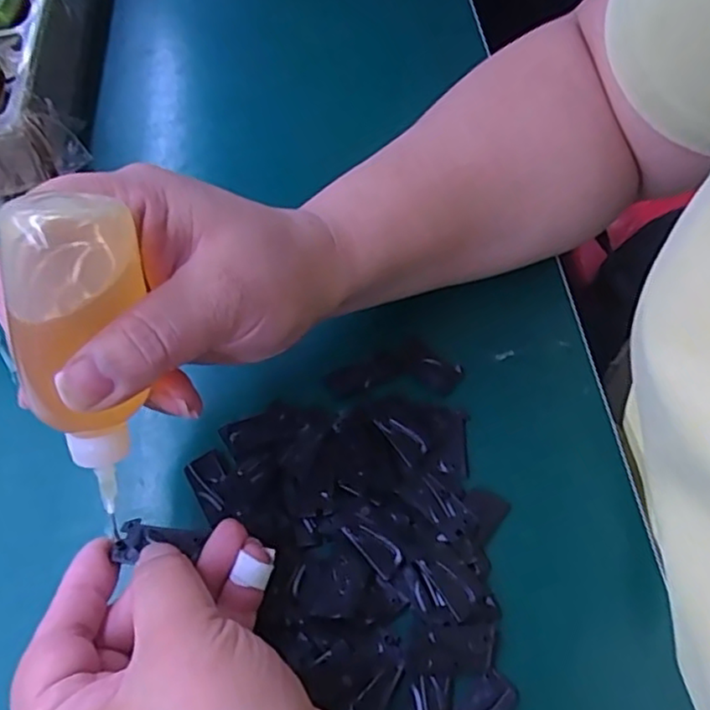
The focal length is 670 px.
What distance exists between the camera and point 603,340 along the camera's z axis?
475 mm

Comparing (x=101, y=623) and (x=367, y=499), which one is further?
(x=367, y=499)

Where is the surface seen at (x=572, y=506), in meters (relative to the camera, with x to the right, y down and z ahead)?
(0.094, 0.065, 0.287)

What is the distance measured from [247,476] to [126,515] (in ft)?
0.185

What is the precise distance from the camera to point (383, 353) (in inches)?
12.87

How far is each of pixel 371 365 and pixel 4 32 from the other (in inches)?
11.65

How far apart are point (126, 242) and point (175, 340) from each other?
0.033 metres

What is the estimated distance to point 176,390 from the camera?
0.239m

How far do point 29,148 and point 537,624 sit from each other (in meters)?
0.346

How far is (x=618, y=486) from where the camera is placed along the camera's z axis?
0.291m

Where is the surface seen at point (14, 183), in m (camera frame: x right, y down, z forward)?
(-0.193, -0.097, 0.389)

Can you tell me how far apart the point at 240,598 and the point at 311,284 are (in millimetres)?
118

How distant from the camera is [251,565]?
24.8 cm

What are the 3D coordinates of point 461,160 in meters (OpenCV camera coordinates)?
(0.046, -0.084, 0.294)

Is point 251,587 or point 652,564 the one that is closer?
point 251,587

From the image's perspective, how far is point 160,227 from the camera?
0.228m

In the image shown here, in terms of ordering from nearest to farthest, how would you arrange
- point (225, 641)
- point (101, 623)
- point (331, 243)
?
point (225, 641) < point (101, 623) < point (331, 243)

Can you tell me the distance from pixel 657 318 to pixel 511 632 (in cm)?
13.3

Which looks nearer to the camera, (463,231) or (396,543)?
(396,543)

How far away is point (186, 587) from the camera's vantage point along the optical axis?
21.2cm

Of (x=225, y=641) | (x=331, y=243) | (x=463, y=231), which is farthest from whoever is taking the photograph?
(x=463, y=231)

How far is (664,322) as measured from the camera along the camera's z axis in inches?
9.67

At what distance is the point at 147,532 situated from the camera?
0.845 ft
